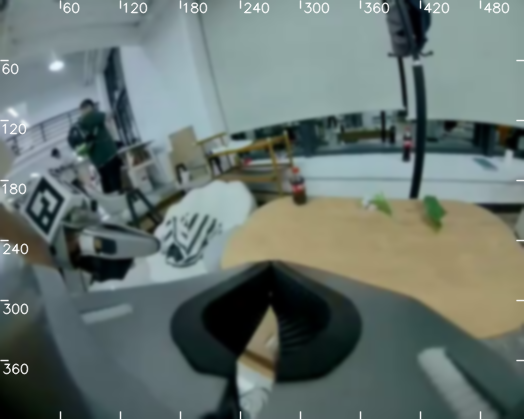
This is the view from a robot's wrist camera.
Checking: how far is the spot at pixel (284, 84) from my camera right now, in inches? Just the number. 40.6
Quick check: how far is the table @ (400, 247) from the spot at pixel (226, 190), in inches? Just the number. 40.6
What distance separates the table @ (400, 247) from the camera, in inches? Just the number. 13.0
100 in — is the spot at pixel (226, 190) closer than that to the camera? Yep.
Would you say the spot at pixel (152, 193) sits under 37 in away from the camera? Nope.
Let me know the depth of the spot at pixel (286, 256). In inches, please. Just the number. 17.4
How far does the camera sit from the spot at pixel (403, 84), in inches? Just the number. 23.7
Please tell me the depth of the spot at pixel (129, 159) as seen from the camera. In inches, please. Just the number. 70.6
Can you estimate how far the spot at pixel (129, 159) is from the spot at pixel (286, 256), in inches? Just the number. 98.9
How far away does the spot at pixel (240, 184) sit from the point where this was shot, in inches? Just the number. 42.3
